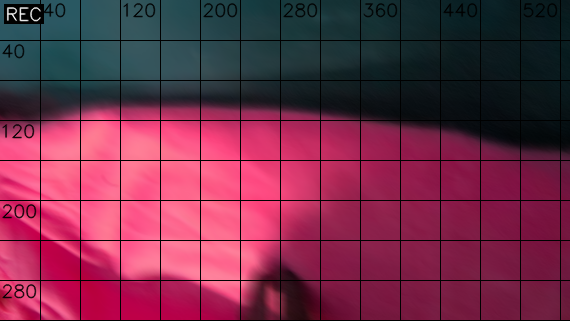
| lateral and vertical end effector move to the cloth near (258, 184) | left 0.2 cm; up 3.6 cm |
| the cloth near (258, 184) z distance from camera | 8.3 cm |
